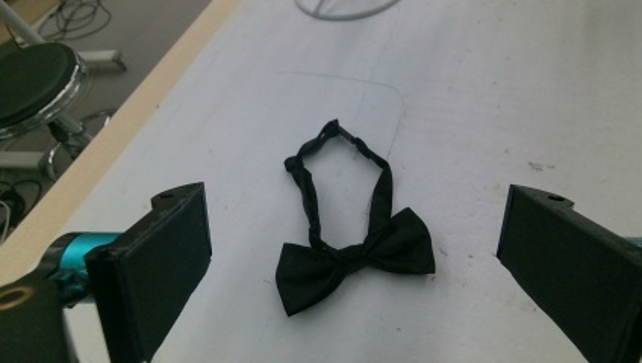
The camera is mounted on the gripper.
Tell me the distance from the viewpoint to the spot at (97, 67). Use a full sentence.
The spot at (97, 67) sits 155.1 centimeters from the camera.

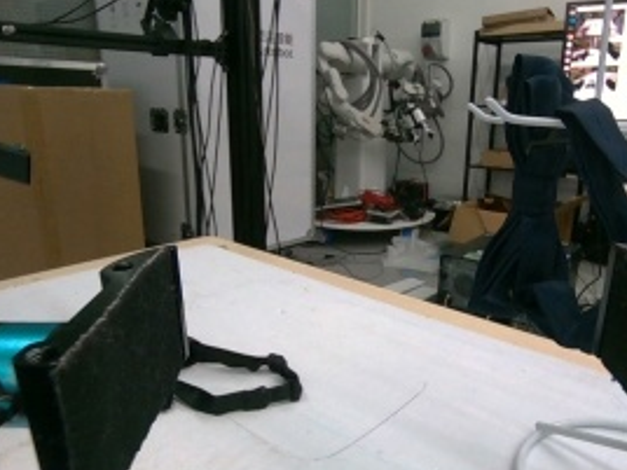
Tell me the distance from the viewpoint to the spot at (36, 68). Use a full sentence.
The spot at (36, 68) sits 201.6 centimeters from the camera.

